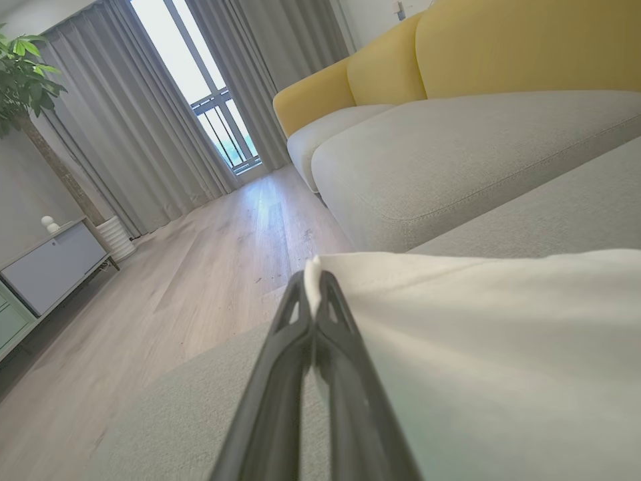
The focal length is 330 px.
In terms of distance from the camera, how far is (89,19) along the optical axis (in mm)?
2919

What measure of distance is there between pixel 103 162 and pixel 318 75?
242.4 centimetres

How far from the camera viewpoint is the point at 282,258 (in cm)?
146.3

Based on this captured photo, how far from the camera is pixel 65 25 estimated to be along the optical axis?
9.494 ft

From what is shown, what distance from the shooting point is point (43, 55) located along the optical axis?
9.643 feet

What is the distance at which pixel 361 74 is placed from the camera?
7.107 feet

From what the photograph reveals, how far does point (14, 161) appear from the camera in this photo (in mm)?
2492

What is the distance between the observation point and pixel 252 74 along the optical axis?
3.297 m

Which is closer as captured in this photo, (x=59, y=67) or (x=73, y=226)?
(x=73, y=226)

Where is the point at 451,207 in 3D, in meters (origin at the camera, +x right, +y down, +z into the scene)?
(0.207, -0.052, 0.521)

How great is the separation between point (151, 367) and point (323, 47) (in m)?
3.309

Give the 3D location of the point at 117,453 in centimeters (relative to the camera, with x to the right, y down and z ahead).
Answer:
(-19.6, 20.6, 29.3)

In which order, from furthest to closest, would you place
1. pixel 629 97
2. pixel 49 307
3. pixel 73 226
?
pixel 73 226
pixel 49 307
pixel 629 97

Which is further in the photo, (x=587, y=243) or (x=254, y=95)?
(x=254, y=95)

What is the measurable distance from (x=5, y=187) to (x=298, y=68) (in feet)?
8.947

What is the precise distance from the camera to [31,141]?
8.938 ft

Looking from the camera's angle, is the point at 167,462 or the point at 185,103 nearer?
the point at 167,462

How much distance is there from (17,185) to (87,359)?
191.6 cm

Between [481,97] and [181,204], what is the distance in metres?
3.354

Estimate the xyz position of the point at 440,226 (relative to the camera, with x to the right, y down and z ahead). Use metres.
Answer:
(0.187, -0.022, 0.516)

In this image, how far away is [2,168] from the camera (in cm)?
235.0

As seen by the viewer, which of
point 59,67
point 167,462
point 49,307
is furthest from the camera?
point 59,67

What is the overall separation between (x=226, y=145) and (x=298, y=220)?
7.332 feet
